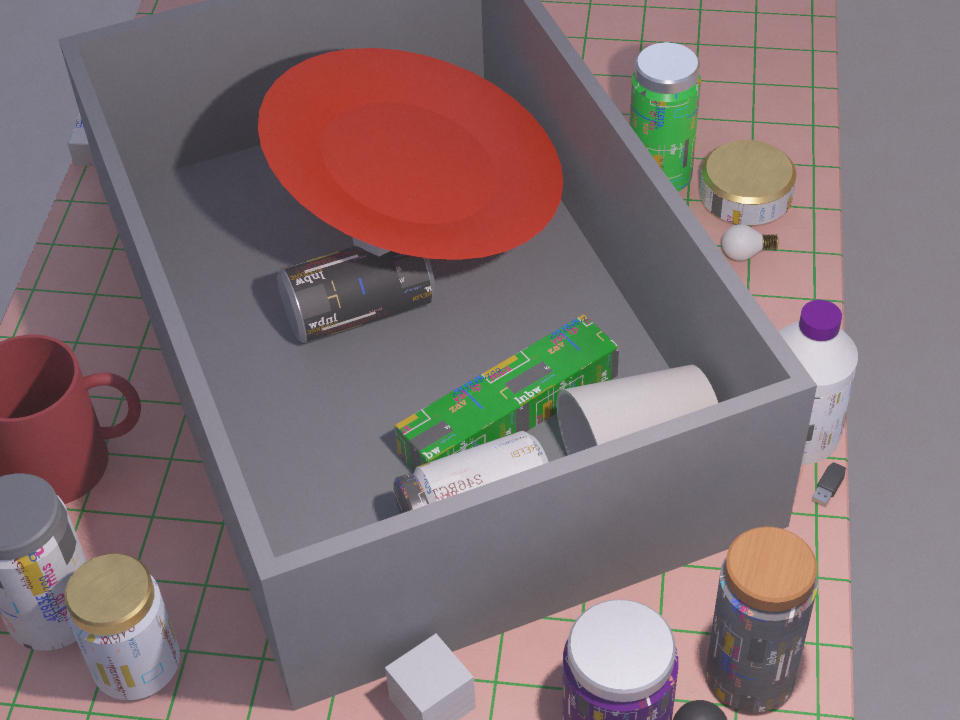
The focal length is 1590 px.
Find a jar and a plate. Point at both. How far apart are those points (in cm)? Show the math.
Jar: at (122, 626), depth ≈ 106.8 cm
Plate: at (410, 153), depth ≈ 135.0 cm
Difference across the image ≈ 39.9 cm
Depth difference = 135.0 - 106.8 = 28.2 cm
Straight-line distance = √(difference across the image² + depth difference²) = √(39.9² + 28.2²) = 48.9 cm
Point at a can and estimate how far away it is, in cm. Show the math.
Pixel: (352, 290)
Edge pixels: (284, 308), (429, 262)
Span in pixels = √((429 - 284)² + (308 - 262)²) = 152 px
Real span ≈ 12.7 cm
Distance from the camera = focal length · real span / span in pixels = 1590 · 12.7 / 152 = 132.8 cm
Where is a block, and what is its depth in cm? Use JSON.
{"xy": [431, 683], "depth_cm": 109.1}
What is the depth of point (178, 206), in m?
1.470
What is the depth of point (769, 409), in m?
1.089
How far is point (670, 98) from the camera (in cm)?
137.1
